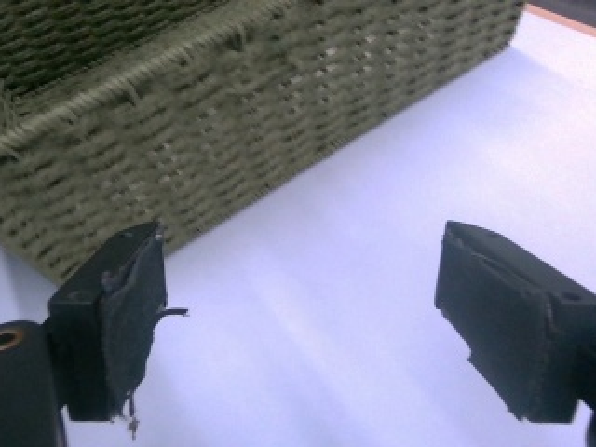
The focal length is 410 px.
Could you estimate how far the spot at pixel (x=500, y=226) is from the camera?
24.5 cm
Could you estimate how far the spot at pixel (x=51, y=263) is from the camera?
19.9 cm
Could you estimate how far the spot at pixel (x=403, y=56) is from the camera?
26.4 cm
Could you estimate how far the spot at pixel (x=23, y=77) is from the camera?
35.9 cm
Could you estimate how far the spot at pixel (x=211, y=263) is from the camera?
24.6 cm
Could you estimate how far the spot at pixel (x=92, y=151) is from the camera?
17.2 cm
